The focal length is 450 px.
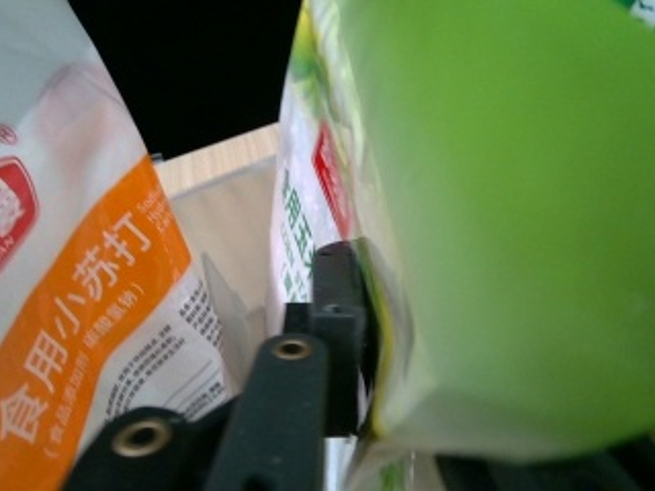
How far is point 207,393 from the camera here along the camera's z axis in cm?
16.6

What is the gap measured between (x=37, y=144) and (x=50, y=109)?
13mm

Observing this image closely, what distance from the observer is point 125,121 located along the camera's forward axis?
5.68 inches

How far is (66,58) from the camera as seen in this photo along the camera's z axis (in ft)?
0.418

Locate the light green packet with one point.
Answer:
(547,224)

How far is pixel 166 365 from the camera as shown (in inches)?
6.03

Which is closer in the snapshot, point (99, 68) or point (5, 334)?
point (5, 334)

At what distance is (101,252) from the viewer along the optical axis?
134 mm

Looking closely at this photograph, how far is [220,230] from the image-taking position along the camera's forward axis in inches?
8.63

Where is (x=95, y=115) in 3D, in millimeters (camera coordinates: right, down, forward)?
(-70, -39, 131)

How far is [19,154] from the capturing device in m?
0.102

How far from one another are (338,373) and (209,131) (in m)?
0.728

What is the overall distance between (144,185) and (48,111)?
1.49 inches

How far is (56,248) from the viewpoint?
0.116m

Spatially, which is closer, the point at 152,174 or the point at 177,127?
the point at 152,174

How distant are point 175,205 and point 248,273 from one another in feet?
0.200

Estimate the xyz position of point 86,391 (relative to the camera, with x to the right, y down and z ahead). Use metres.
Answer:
(-0.070, 0.043, 0.127)

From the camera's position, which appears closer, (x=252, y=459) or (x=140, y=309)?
(x=252, y=459)
